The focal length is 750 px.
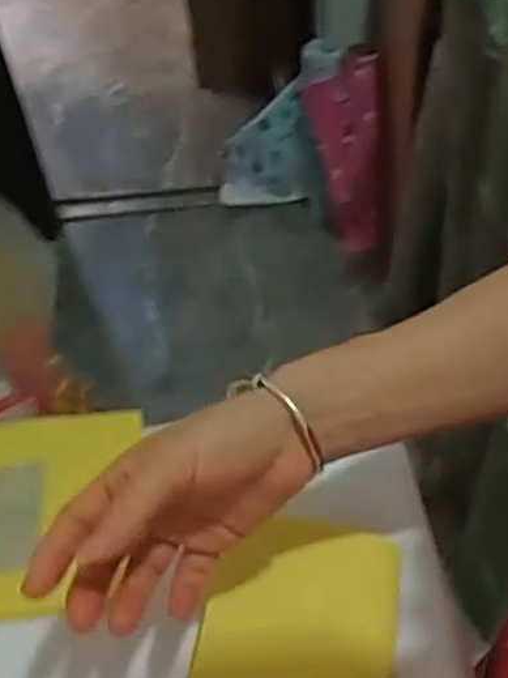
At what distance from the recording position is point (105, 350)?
6.863ft

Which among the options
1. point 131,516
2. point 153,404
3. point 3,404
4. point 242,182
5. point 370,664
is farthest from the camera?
point 242,182

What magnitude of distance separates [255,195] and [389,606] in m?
2.206

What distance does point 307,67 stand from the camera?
6.892ft

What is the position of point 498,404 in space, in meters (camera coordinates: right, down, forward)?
(0.119, 0.032, 0.357)

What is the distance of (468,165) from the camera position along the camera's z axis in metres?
1.715

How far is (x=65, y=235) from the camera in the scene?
233.8cm

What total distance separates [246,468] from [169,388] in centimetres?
149.8

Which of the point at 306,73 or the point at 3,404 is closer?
the point at 3,404

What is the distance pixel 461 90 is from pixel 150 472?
1384 mm

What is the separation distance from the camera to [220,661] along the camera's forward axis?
0.385m

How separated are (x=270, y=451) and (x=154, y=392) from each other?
1492mm

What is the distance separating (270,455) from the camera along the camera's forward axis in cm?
32.8

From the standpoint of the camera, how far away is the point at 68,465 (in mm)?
566

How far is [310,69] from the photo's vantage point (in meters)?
2.125

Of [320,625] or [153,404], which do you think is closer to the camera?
[320,625]

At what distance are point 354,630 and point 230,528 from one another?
0.357 ft

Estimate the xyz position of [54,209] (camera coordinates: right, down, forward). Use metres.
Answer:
(-0.586, -0.373, 2.375)

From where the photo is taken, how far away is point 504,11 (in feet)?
3.828

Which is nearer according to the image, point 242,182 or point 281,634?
point 281,634

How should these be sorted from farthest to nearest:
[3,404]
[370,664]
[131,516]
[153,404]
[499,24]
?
[153,404], [499,24], [3,404], [370,664], [131,516]

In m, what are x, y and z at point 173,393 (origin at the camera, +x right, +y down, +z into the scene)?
(-0.189, 0.133, 1.808)

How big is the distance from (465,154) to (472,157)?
19mm
